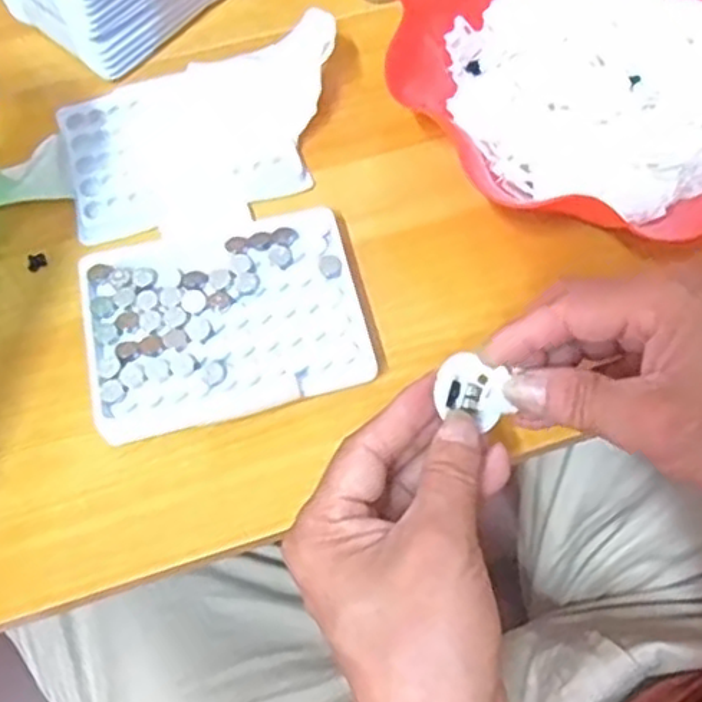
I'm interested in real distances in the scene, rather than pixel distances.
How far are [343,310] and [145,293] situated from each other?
97mm

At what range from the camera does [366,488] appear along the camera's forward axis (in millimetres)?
317

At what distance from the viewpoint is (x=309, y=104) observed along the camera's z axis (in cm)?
45.8

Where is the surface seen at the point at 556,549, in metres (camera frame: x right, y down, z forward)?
(0.124, 0.119, 0.510)

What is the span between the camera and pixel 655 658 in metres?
0.38

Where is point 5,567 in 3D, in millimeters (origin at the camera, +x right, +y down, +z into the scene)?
(-154, 96, 372)

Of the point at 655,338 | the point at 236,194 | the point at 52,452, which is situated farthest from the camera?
the point at 236,194

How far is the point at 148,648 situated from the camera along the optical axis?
1.370 feet

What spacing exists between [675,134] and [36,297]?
1.121 feet

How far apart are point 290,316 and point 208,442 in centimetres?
7.3

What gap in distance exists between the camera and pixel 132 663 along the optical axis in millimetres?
414

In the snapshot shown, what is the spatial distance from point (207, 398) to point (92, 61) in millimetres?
236

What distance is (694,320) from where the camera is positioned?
0.970 ft

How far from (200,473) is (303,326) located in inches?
3.35

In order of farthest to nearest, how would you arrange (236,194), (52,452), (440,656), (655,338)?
(236,194) > (52,452) > (655,338) > (440,656)

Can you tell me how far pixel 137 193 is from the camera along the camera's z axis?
45.2 cm

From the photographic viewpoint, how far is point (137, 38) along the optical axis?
487mm

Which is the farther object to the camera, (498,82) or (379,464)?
(498,82)

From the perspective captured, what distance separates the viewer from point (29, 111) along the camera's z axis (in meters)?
0.49

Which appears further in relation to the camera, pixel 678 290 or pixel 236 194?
pixel 236 194

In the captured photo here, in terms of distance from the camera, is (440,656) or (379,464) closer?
(440,656)

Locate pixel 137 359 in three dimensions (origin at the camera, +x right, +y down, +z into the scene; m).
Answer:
(-0.101, 0.004, 0.393)

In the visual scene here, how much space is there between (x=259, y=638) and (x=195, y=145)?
265 millimetres
